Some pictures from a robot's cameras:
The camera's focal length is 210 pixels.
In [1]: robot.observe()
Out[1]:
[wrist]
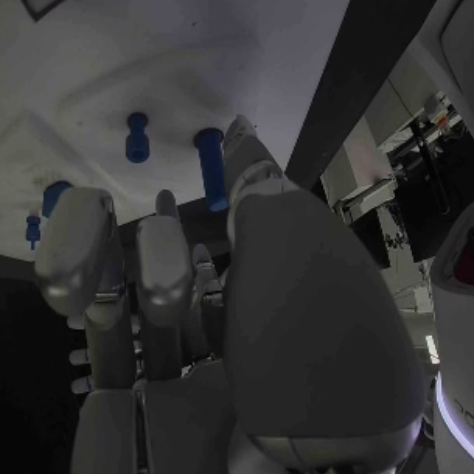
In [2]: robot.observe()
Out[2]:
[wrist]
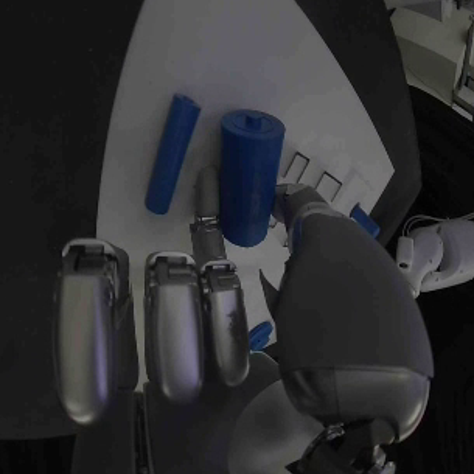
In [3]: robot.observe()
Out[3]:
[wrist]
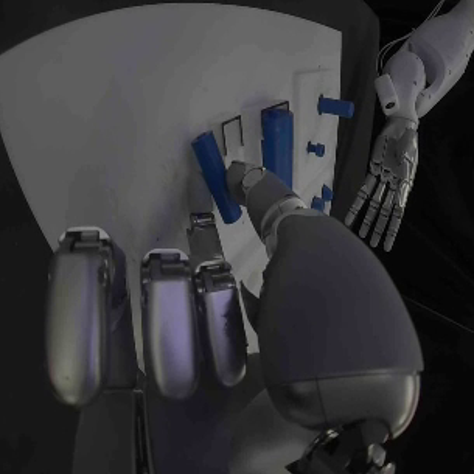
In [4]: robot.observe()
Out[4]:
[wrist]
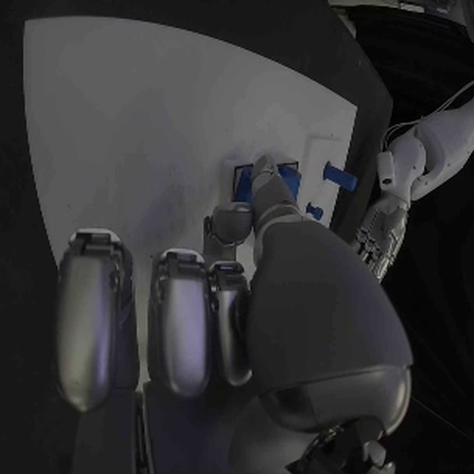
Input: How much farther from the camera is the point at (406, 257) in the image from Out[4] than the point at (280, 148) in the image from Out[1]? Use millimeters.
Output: 513 mm
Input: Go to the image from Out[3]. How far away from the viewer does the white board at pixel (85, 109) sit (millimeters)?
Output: 82 mm
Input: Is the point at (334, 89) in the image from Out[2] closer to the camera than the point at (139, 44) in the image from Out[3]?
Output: no
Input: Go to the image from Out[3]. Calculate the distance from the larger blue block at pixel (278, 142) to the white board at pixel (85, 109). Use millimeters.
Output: 133 mm
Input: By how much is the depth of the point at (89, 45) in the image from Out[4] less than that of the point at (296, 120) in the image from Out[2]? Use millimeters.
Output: 72 mm
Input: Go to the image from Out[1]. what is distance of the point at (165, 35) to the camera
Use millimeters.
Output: 74 mm
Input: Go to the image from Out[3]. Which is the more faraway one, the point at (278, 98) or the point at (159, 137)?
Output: the point at (278, 98)
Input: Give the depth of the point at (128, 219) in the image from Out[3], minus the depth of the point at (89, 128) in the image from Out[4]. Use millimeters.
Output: 31 mm
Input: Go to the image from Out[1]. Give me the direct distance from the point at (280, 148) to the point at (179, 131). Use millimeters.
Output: 107 mm
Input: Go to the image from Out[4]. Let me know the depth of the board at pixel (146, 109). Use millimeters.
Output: 104 mm
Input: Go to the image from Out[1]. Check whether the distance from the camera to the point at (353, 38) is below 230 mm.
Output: yes
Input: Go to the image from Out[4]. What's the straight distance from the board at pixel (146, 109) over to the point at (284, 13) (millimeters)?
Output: 139 mm
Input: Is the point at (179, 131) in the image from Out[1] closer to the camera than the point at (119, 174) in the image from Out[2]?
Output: no
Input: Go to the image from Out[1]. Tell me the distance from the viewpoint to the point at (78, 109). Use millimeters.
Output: 85 mm
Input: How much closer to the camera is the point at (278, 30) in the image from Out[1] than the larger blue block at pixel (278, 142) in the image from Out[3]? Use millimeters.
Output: 70 mm
